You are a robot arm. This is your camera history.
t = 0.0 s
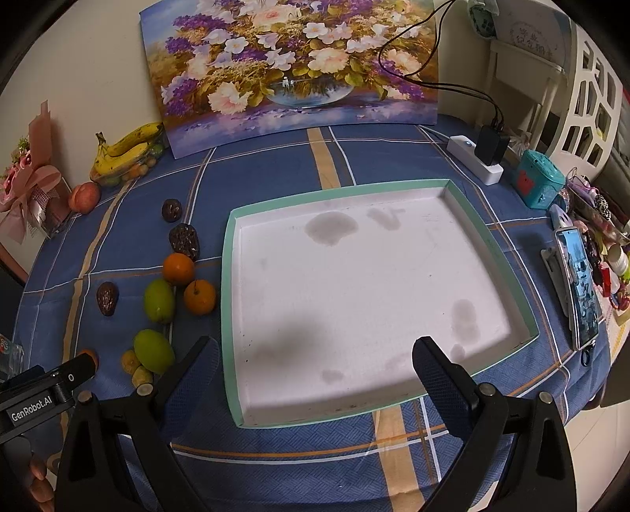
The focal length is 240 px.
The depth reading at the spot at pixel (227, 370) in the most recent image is 17.0 centimeters.
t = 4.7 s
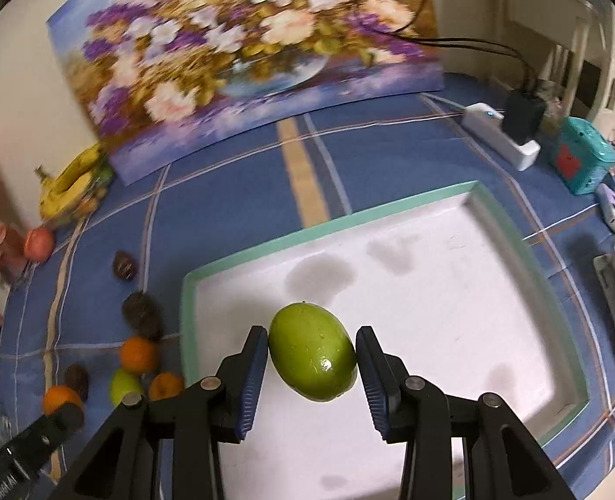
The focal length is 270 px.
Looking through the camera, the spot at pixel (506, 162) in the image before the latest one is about 34.9 centimeters away.
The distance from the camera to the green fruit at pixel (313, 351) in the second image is 10.1 centimeters.
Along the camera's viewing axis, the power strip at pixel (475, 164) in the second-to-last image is 31.1 centimeters out.
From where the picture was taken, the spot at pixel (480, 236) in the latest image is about 20.8 centimeters away.
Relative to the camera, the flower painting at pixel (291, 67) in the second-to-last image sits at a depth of 32.0 centimeters.
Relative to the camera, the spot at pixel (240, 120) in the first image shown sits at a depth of 38.3 centimeters.
